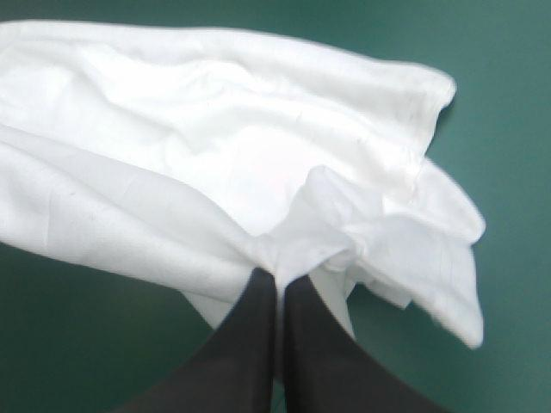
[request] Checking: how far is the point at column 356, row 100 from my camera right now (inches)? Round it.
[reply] About 11 inches from the camera.
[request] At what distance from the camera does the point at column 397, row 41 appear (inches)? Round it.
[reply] 12 inches.
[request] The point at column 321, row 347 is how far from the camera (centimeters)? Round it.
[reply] Its depth is about 8 centimeters.
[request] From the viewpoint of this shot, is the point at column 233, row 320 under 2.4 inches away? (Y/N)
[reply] N
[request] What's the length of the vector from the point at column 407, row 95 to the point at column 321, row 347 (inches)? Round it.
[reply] My estimate is 9 inches.
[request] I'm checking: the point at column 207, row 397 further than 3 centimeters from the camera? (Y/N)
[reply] Y
